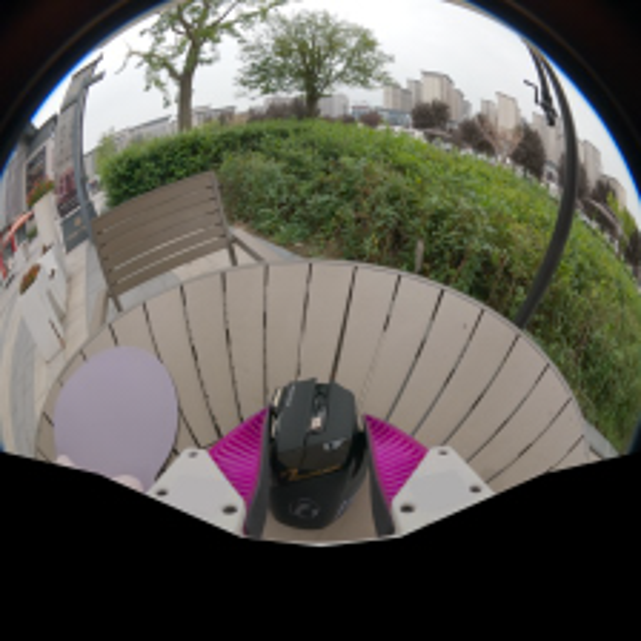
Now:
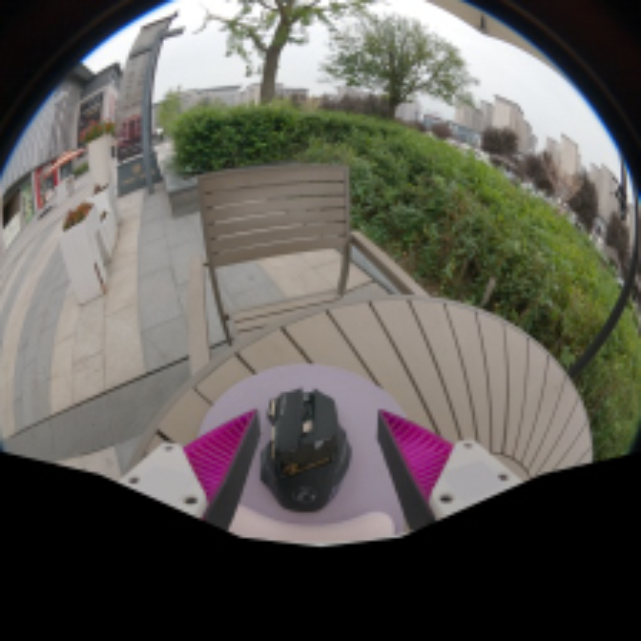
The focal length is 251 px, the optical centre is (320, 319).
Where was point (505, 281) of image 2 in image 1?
[434, 241]
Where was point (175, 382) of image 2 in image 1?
hidden
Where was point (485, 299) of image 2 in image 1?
[417, 264]
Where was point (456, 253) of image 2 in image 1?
[375, 226]
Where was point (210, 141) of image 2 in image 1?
[133, 180]
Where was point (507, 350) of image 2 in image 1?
[358, 293]
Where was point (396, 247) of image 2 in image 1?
[319, 239]
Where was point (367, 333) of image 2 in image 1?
[172, 312]
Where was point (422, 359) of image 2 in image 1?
[217, 324]
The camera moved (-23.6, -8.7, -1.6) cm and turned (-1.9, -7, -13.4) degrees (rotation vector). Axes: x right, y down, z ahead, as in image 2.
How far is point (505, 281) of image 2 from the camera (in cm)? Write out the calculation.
Same point in image 1: (434, 241)
Lens distortion: too large to triangulate
Depth by eye ≈ 125.7 cm
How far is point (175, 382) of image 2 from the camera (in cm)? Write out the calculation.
Same point in image 1: hidden, so can't triangulate
Depth by eye ≈ 105.5 cm
